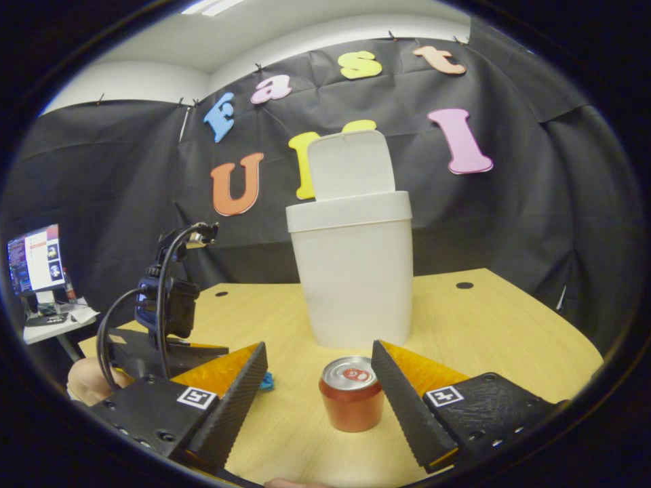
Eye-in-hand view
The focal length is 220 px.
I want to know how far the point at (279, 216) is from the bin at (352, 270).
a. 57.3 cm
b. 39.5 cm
a. 57.3 cm
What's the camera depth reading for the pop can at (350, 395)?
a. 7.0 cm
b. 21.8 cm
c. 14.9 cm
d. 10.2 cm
c. 14.9 cm
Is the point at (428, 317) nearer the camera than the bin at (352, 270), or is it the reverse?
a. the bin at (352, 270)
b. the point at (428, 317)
a. the bin at (352, 270)
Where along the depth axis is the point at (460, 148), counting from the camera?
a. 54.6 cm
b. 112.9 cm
a. 54.6 cm
